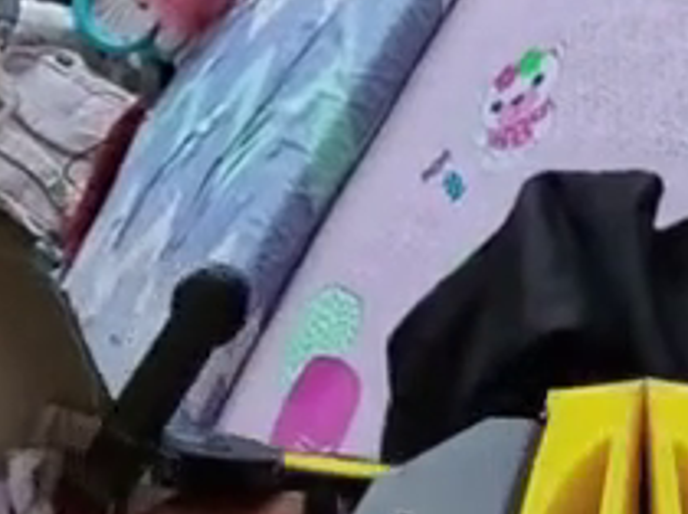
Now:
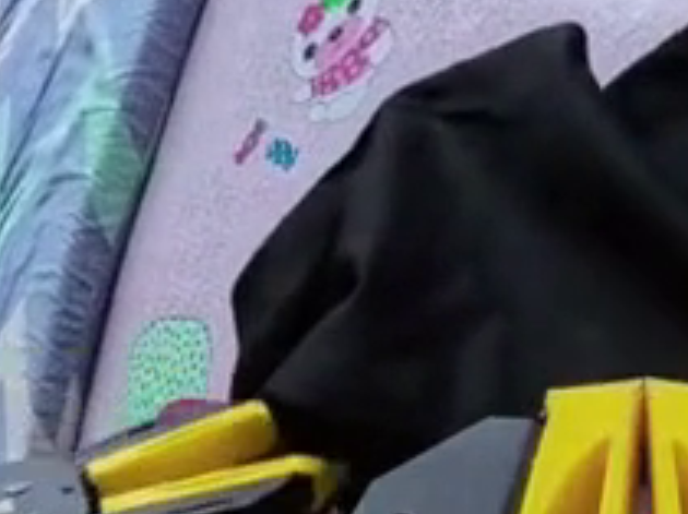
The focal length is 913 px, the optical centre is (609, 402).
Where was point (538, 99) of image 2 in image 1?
[610, 228]
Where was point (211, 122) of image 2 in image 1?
[413, 137]
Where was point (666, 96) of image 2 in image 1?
out of view
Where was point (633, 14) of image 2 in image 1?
out of view
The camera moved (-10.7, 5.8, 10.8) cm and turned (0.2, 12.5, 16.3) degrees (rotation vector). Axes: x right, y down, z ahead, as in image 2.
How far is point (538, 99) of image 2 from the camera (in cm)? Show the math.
Match in image 1: (610, 228)
Lens distortion: too large to triangulate
Depth by eye ≈ 39.6 cm
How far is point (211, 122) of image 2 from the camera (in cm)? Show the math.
Match in image 1: (413, 137)
Lens distortion: too large to triangulate
Depth by eye ≈ 64.7 cm
